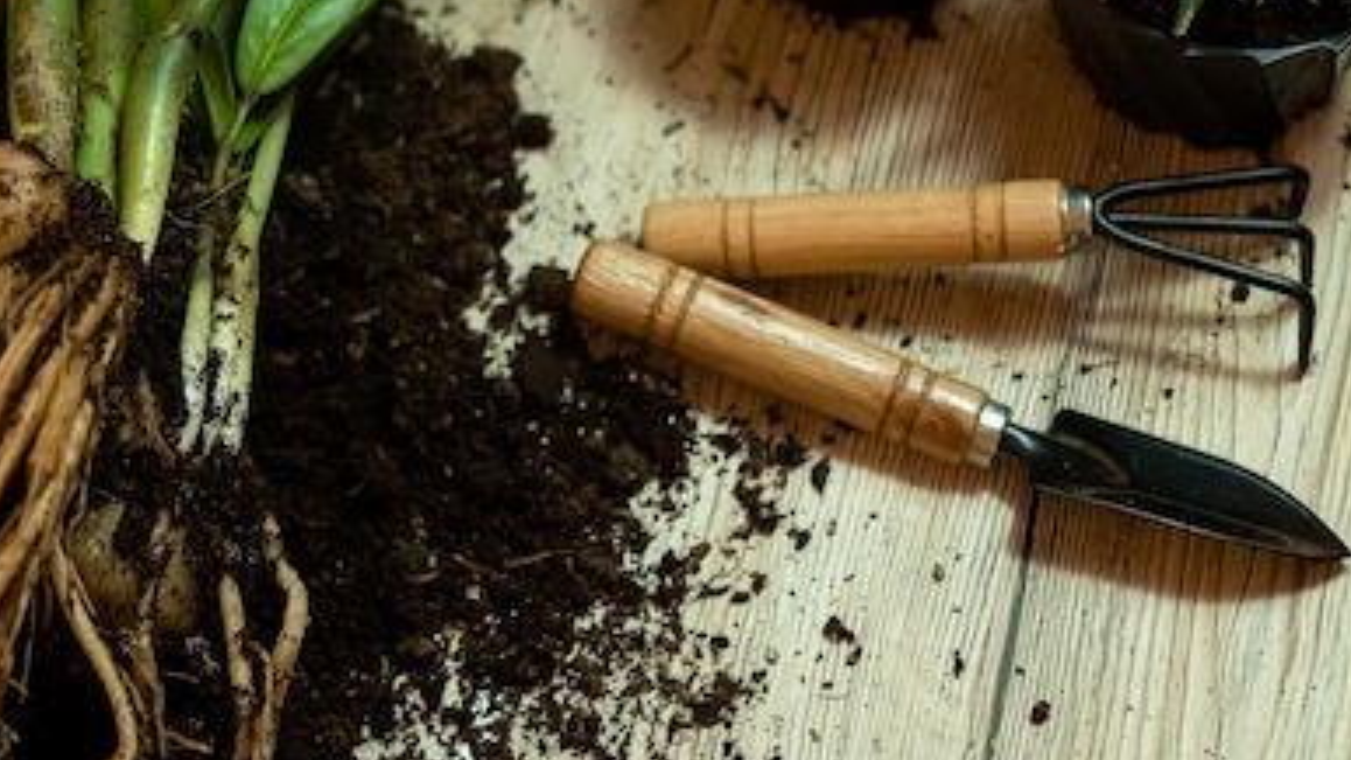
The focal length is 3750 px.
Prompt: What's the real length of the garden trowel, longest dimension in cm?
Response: 18.9

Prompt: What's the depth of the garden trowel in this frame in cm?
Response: 87.0

